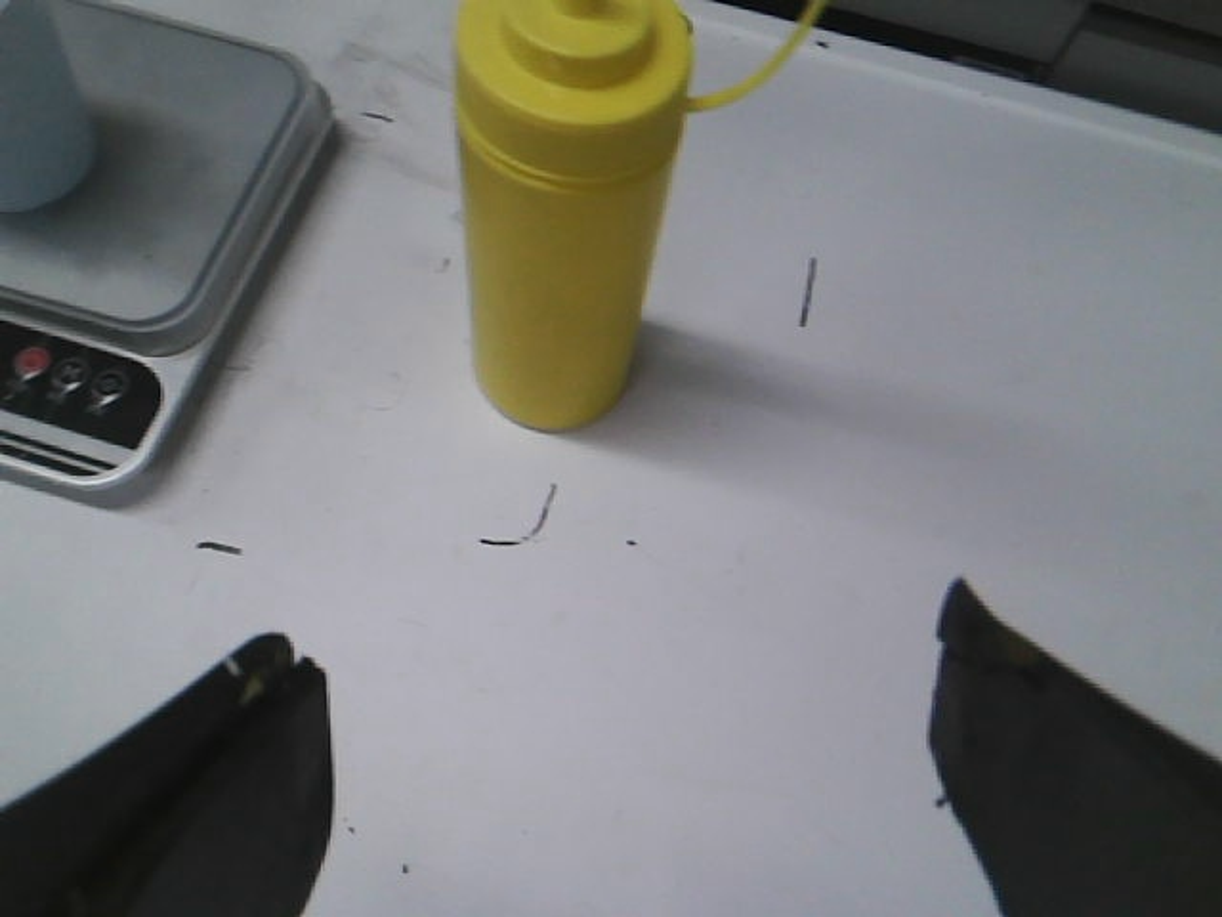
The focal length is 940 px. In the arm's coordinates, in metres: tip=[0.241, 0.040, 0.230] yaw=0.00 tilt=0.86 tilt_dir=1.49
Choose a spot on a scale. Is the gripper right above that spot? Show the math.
Scale: at (125, 276)
Going straight down, the gripper lands at: (568, 857)
Error right in the picture ≈ -0.161 m
Error up in the picture ≈ 0.188 m
Picture right, in the arm's axes = (cos(yaw), sin(yaw)) = (cos(0.00), sin(0.00)) = (1.000, 0.000)
Picture up, in the arm's axes = (-sin(yaw), cos(yaw)) = (0.000, 1.000)
Move = error right × picture right + error up × picture up = -0.161 × (1.000, 0.000) + 0.188 × (0.000, 1.000) = (-0.161, 0.188) m
New position = tip + move = (0.241, 0.040) + (-0.161, 0.188) = (0.080, 0.228) m
Distance to move = √((-0.161)² + 0.188²) = 0.248 m
Lined up (within 0.02 m)? 0.248 ≥ 0.02, so no
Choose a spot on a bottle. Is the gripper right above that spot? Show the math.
Bottle: at (569, 94)
Going straight down, the gripper lands at: (568, 857)
Error right in the picture ≈ -0.006 m
Error up in the picture ≈ 0.154 m
Picture right, in the arm's axes = (cos(yaw), sin(yaw)) = (cos(0.00), sin(0.00)) = (1.000, 0.000)
Picture up, in the arm's axes = (-sin(yaw), cos(yaw)) = (0.000, 1.000)
Move = error right × picture right + error up × picture up = -0.006 × (1.000, 0.000) + 0.154 × (0.000, 1.000) = (-0.006, 0.154) m
New position = tip + move = (0.241, 0.040) + (-0.006, 0.154) = (0.235, 0.194) m
Distance to move = √((-0.006)² + 0.154²) = 0.154 m
Lined up (within 0.02 m)? 0.154 ≥ 0.02, so no
